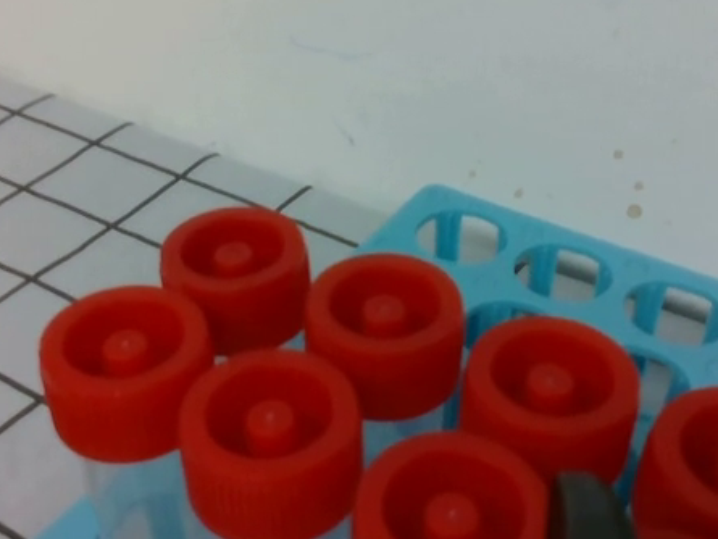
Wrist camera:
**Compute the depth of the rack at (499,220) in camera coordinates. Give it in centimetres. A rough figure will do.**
27 centimetres.

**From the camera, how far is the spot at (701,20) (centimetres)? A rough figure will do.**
26 centimetres.

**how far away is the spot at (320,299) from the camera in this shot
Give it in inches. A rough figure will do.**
7 inches.

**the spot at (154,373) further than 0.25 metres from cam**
No.

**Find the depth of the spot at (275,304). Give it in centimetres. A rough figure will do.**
17 centimetres.

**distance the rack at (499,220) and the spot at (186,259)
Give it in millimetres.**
124 millimetres.

